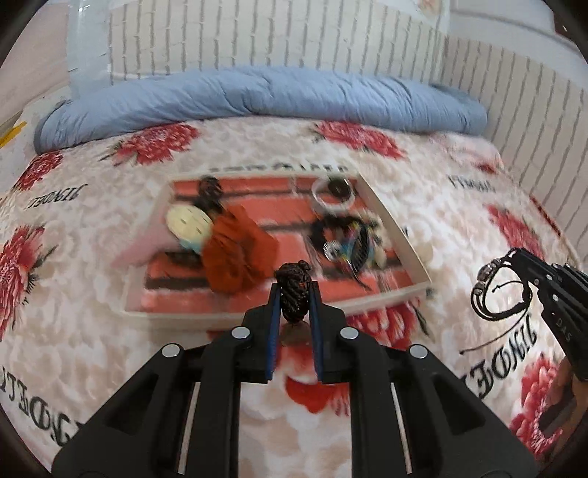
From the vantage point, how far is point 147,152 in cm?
43.3

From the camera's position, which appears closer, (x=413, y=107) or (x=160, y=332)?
(x=160, y=332)

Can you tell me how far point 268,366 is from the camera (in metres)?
0.06

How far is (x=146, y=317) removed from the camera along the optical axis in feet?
0.52

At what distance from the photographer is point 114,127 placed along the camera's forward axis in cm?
50.0

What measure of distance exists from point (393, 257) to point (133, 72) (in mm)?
1275

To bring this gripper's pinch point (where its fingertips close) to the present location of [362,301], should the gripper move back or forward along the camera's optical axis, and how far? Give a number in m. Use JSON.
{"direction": "forward", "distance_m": 0.073}

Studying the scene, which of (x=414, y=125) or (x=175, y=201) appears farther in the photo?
(x=414, y=125)

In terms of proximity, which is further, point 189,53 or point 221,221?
point 189,53

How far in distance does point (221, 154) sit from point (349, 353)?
46.0 cm

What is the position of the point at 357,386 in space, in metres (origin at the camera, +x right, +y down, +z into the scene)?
(0.018, 0.043, 0.052)

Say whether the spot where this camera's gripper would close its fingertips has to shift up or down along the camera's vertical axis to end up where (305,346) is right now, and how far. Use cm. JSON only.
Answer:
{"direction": "down", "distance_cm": 7.3}

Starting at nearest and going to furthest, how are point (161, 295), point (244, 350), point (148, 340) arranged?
point (244, 350), point (148, 340), point (161, 295)

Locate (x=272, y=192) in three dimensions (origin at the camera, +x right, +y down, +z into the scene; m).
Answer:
(-0.035, -0.066, 0.359)

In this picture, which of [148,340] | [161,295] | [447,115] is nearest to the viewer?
[148,340]

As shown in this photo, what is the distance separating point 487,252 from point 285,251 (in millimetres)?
382

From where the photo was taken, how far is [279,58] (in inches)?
32.62

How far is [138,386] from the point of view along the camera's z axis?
1.74 inches

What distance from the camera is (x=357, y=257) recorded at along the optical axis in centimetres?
24.5

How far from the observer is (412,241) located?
322 millimetres

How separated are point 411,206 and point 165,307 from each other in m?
0.41

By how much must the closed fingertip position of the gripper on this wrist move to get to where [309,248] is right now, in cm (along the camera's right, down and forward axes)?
(2.0, -1.7, 15.4)

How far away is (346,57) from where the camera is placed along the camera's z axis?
0.86 metres

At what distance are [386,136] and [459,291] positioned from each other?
1.894 ft

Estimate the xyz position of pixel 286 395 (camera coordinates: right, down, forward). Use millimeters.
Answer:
(-7, 141, 163)

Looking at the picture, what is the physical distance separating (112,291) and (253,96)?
24.67 inches

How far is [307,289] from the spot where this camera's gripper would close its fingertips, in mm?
19
